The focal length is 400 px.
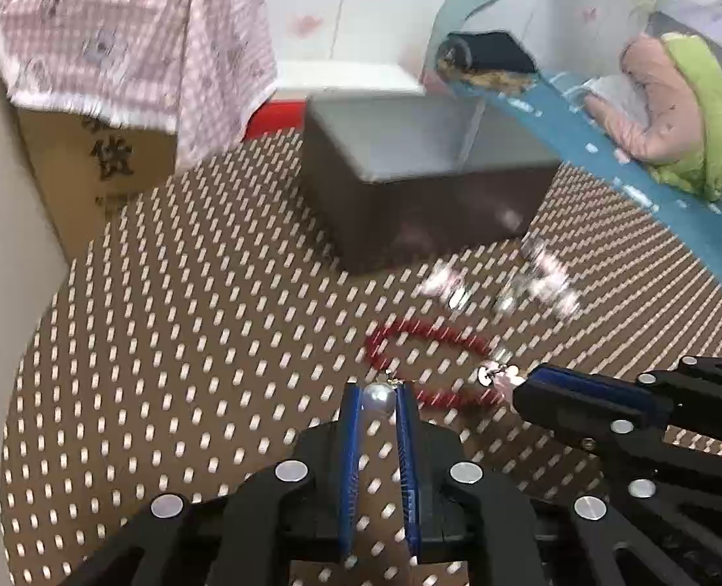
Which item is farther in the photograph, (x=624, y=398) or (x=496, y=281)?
(x=496, y=281)

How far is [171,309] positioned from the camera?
0.20 meters

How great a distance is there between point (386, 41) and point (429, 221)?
4.849 feet

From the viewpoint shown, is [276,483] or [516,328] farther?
[516,328]

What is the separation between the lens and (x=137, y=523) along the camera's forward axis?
0.197 ft

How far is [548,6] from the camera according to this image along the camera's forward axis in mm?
1277

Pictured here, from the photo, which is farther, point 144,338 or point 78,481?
point 144,338

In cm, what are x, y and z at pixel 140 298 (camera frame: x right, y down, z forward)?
(-12.0, 0.3, 19.8)

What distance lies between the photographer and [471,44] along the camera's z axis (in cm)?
121.7

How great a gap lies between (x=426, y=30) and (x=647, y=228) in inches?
55.41

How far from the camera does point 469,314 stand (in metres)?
0.22

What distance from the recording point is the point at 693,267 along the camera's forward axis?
30.1 centimetres

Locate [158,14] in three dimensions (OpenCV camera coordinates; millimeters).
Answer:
(-347, -466, 497)

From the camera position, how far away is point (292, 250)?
23.7cm

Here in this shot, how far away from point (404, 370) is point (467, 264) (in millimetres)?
91

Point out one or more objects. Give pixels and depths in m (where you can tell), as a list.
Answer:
- pearl earring (378,396)
- pink checked cloth (131,31): 0.507 m
- bracelet (426,343)
- bed (673,143): 1.029 m
- brown polka-dot cloth (197,313): 0.198 m

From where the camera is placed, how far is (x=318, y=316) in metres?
0.21
